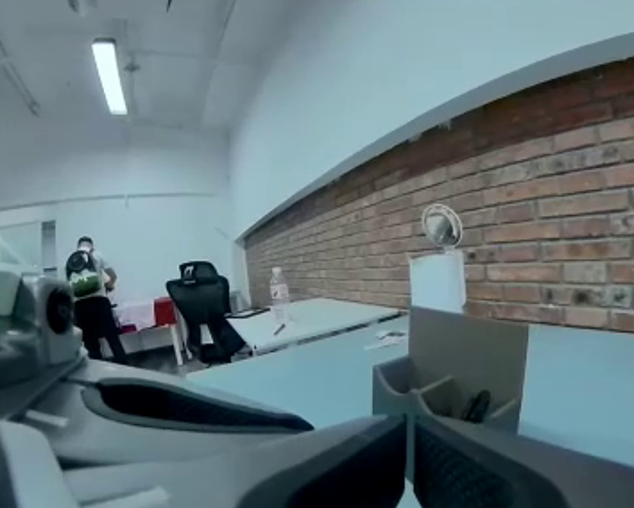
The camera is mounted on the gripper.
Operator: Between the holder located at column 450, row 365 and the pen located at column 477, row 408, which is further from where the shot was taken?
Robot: the holder
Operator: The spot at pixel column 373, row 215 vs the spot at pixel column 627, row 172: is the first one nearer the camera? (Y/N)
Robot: N
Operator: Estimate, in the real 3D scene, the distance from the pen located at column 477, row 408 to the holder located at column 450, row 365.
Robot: 88 mm
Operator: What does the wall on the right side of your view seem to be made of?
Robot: It seems to be made of bricks.
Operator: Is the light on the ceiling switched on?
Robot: Yes, the ceiling light is glowing.
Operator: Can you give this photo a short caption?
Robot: Gripper's view of a workspace
